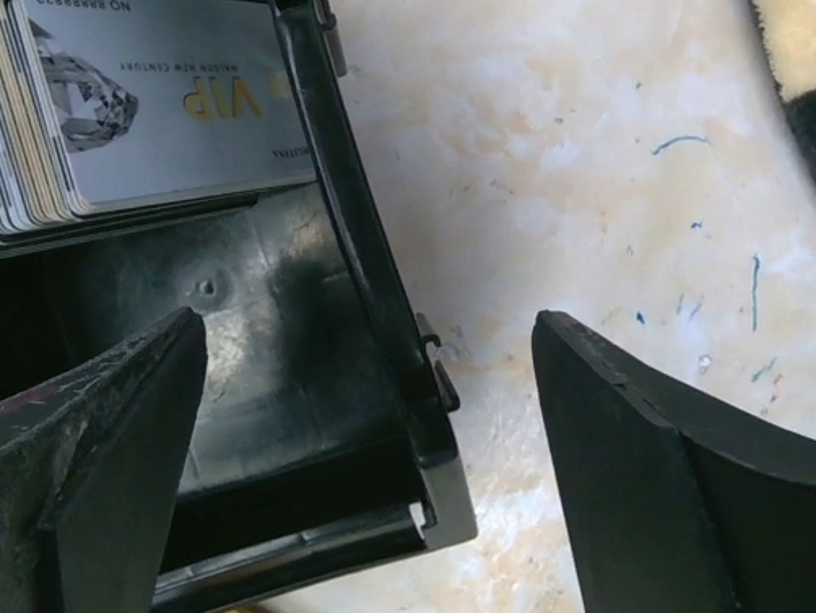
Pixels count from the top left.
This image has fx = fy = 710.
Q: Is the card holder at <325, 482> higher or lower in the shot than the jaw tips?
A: lower
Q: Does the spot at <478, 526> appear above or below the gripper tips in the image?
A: below
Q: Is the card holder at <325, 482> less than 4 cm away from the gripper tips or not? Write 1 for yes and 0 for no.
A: 0
